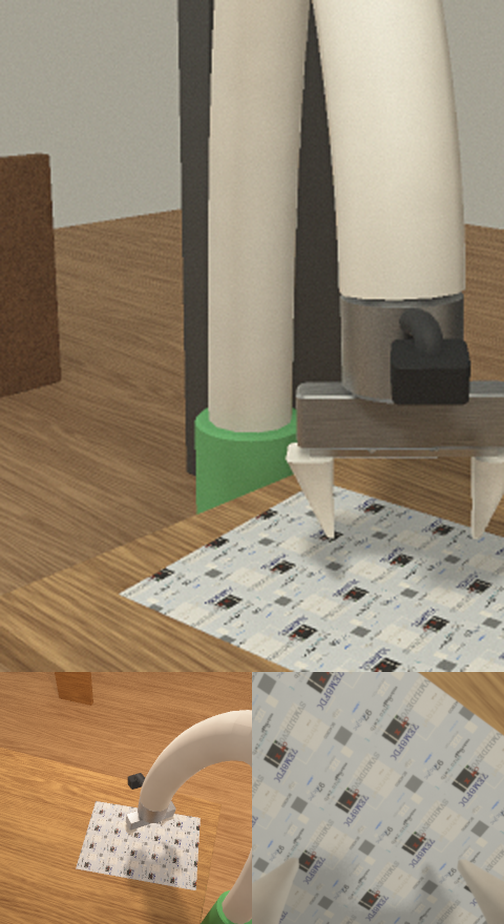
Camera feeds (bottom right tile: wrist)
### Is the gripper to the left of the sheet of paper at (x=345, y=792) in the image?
no

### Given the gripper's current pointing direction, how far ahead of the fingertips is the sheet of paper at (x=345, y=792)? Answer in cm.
4.6

